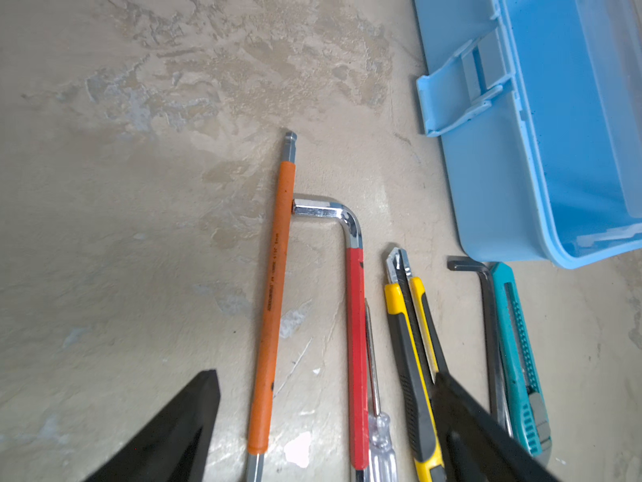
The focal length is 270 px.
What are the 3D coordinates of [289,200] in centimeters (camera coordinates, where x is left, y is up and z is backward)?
(2.0, 2.4, -17.1)

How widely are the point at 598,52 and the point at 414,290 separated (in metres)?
0.228

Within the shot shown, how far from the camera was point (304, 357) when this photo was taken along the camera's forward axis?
0.173m

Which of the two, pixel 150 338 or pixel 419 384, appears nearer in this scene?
pixel 150 338

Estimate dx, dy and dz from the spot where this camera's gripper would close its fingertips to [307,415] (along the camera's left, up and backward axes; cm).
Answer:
(0.8, -5.2, -7.4)

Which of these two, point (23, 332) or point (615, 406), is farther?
point (615, 406)

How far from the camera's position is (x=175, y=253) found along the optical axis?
6.04 inches

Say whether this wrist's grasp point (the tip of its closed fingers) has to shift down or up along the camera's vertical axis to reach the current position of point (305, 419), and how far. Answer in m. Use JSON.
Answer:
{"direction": "down", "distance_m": 0.054}

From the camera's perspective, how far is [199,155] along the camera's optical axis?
164 mm

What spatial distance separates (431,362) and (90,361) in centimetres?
20.0

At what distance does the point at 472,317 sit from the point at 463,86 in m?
0.175

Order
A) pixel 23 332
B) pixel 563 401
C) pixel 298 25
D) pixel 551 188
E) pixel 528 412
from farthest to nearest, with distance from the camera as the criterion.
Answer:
pixel 551 188, pixel 563 401, pixel 528 412, pixel 298 25, pixel 23 332

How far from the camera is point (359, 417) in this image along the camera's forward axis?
6.76 inches

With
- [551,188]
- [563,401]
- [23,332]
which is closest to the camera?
[23,332]

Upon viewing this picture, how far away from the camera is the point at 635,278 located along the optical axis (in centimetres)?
33.5

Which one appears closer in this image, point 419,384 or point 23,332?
point 23,332

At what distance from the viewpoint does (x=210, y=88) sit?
0.171 meters

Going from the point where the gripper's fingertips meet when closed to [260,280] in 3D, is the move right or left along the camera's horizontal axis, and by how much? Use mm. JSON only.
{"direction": "left", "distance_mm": 38}

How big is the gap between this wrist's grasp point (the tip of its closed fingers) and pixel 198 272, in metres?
0.098

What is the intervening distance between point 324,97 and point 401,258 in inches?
4.99

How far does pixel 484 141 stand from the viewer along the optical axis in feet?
0.646

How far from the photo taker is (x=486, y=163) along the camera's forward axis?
0.644ft

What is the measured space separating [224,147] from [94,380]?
0.134 metres

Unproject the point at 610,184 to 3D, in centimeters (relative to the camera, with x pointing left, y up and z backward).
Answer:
(-25.9, 4.8, -23.7)

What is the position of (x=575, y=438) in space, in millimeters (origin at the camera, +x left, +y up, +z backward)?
(-243, -174, -259)

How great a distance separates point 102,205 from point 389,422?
0.711 feet

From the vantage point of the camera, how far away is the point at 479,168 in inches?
7.99
